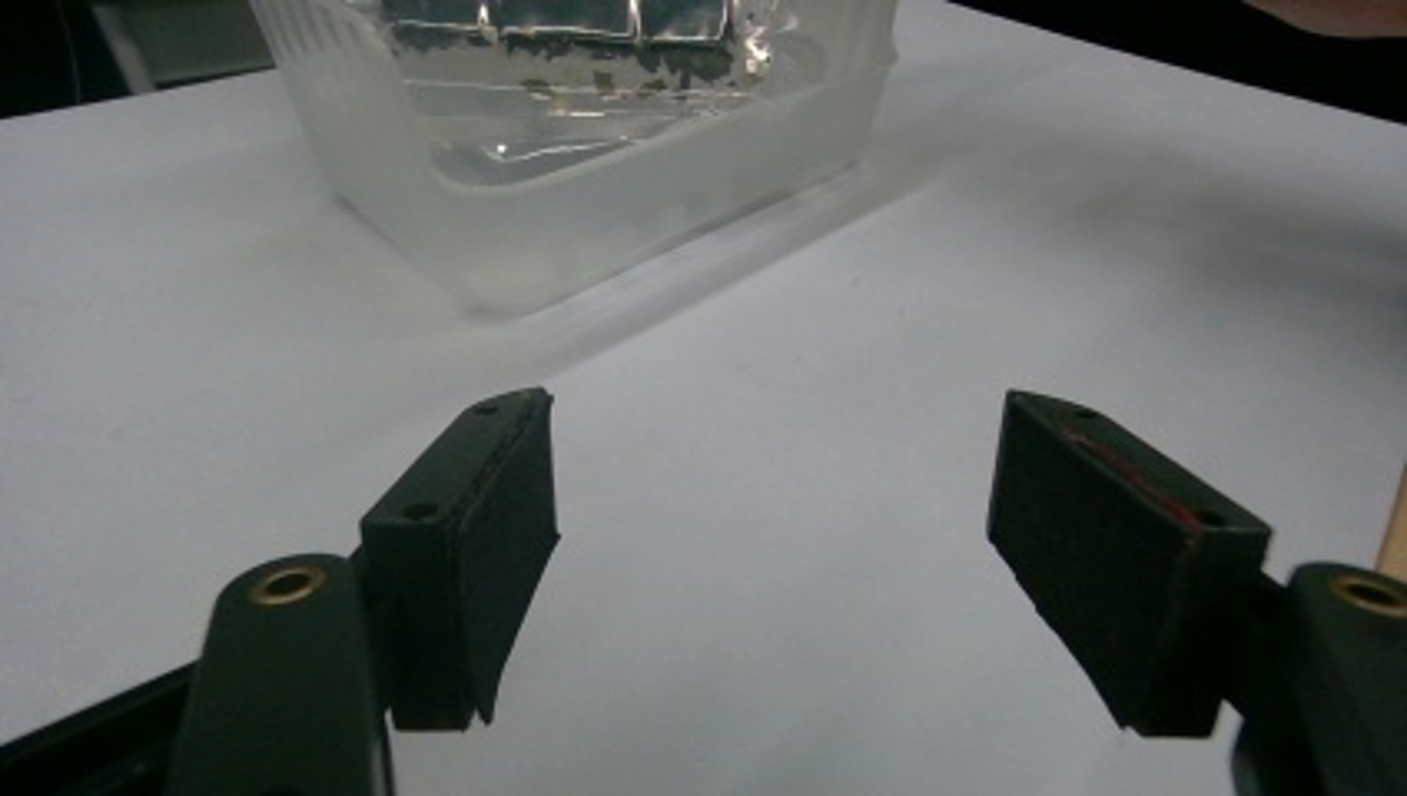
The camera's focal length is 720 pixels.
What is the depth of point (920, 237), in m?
0.308
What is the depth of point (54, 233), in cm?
26.4
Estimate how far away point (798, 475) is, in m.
0.207
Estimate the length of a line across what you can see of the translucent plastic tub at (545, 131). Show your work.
True span ≈ 22.3 cm
Edges: (320, 155), (851, 155)
Span in pixels = 851 - 320 = 531 px
